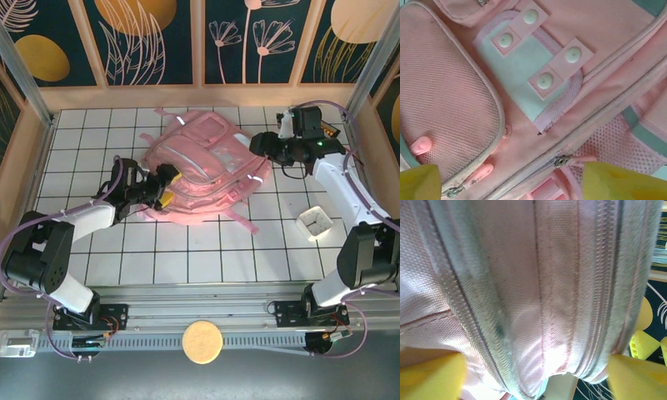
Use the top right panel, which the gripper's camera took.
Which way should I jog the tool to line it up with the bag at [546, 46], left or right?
right
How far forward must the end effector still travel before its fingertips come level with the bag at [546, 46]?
~16.7 centimetres
